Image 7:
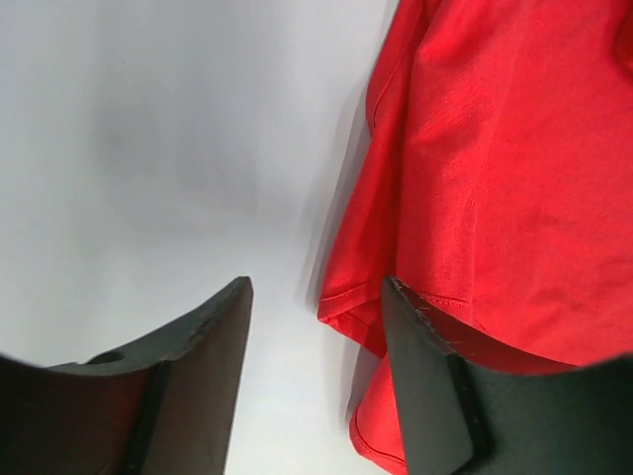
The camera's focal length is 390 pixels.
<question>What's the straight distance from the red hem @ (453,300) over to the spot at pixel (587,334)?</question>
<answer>approx. 0.136 m</answer>
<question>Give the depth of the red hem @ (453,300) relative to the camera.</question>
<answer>approx. 0.158 m</answer>
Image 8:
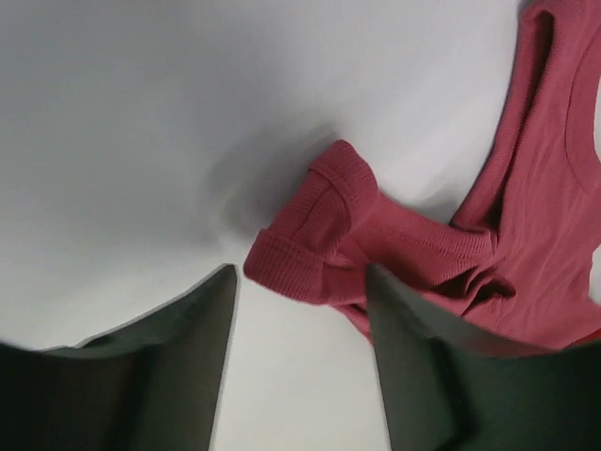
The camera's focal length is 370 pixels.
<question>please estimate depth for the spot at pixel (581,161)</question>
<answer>approx. 0.242 m</answer>
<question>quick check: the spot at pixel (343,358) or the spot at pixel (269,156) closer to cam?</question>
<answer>the spot at pixel (269,156)</answer>
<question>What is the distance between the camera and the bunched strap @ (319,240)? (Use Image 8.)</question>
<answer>approx. 0.139 m</answer>
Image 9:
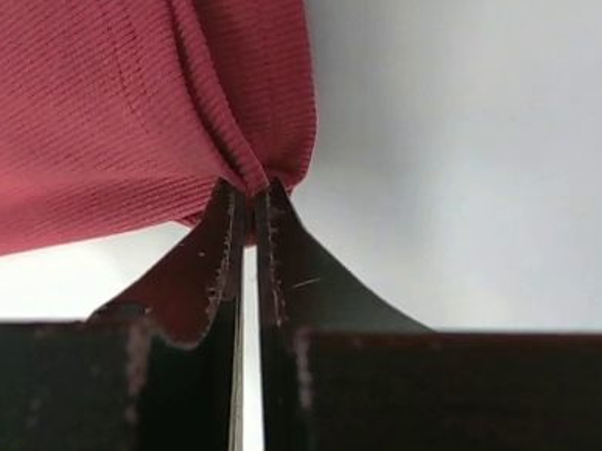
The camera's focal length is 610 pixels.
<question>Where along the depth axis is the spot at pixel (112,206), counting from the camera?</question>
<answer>approx. 0.173 m</answer>
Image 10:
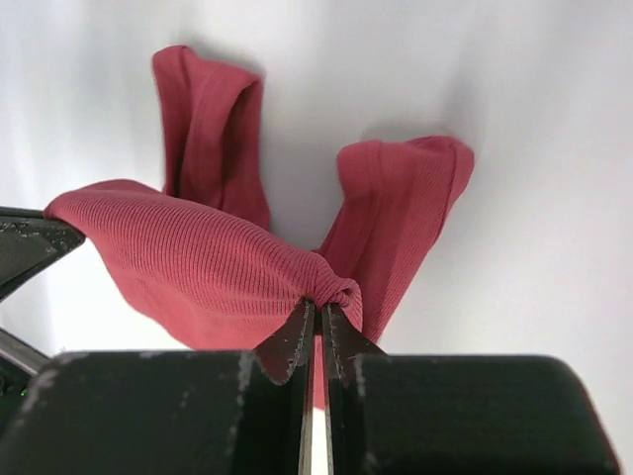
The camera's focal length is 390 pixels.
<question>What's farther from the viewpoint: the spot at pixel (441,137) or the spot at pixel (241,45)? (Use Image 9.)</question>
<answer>the spot at pixel (441,137)</answer>
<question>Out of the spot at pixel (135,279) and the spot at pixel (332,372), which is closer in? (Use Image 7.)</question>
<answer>the spot at pixel (135,279)</answer>
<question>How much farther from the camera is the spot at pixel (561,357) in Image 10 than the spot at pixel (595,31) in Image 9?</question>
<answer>0.087 m</answer>
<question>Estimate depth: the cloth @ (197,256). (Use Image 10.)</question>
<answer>approx. 0.167 m</answer>
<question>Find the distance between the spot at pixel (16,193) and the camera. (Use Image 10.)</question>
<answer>approx. 0.377 m</answer>
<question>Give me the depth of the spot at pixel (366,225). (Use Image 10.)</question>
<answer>approx. 0.204 m</answer>
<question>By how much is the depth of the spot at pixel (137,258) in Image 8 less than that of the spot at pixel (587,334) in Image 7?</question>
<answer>0.094 m</answer>
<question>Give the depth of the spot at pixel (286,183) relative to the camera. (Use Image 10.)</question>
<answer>approx. 0.241 m</answer>
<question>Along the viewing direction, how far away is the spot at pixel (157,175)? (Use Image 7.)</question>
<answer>approx. 0.161 m</answer>
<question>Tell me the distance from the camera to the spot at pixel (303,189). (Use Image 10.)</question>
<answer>approx. 0.238 m</answer>
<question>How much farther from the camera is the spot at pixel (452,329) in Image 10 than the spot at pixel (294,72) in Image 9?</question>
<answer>0.099 m</answer>
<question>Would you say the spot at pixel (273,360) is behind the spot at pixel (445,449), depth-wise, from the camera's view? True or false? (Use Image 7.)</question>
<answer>true</answer>
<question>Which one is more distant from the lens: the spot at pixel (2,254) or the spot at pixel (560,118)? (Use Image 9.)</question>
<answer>the spot at pixel (2,254)</answer>
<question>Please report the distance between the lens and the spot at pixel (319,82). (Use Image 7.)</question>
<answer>approx. 0.166 m</answer>
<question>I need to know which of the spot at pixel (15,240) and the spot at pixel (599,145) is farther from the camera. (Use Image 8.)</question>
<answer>the spot at pixel (599,145)</answer>
